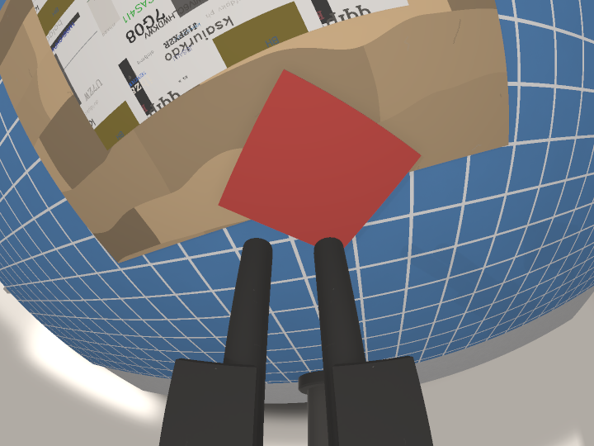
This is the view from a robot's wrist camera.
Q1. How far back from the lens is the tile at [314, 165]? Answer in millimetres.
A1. 152

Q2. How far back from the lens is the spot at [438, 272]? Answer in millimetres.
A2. 220

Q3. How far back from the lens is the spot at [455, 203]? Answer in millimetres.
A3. 172

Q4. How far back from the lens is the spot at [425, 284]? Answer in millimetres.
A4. 231

